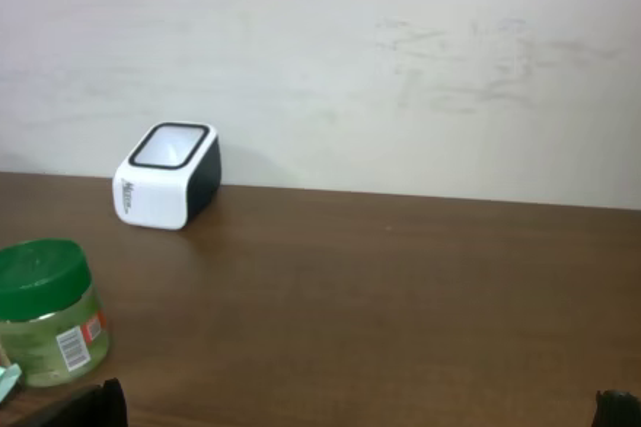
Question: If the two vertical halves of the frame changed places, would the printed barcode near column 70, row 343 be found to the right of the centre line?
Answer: Yes.

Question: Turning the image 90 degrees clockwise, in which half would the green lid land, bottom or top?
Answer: Top.

